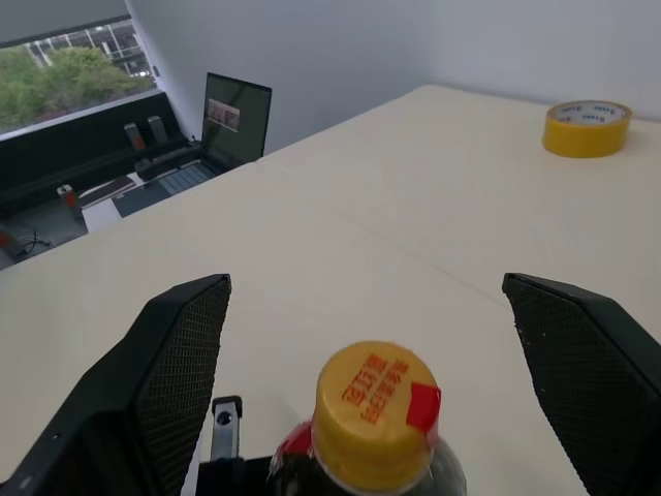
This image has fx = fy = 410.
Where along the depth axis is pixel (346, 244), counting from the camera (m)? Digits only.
0.432

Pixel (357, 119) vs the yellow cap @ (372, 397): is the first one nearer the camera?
No.

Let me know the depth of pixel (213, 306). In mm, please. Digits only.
91

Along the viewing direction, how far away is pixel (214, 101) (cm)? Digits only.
94.5

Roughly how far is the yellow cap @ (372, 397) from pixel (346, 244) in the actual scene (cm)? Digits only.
34.6

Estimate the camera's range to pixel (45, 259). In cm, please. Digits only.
52.6

